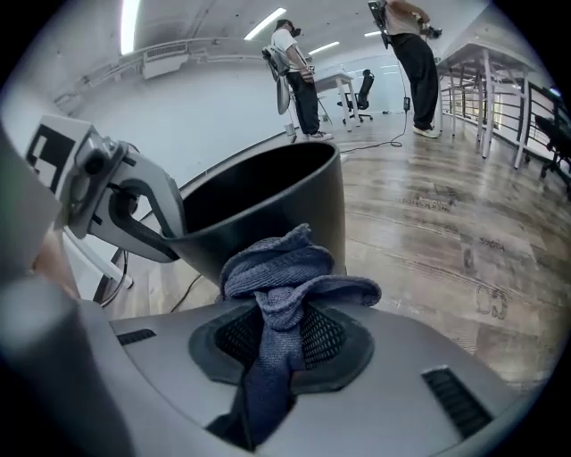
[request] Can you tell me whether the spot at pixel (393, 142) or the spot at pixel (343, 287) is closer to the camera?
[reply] Looks like the spot at pixel (343, 287).
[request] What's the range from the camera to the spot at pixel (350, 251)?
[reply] It's 301 millimetres away.
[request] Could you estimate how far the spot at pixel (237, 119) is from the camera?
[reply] The camera is 2729 millimetres from the spot at pixel (237, 119).
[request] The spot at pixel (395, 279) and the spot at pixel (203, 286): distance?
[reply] Just about 506 millimetres.
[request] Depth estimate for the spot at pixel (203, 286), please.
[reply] The depth is 368 millimetres.
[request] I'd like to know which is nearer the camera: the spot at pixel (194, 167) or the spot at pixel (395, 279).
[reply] The spot at pixel (395, 279) is closest.
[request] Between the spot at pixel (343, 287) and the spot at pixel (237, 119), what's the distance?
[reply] It's about 3976 millimetres.
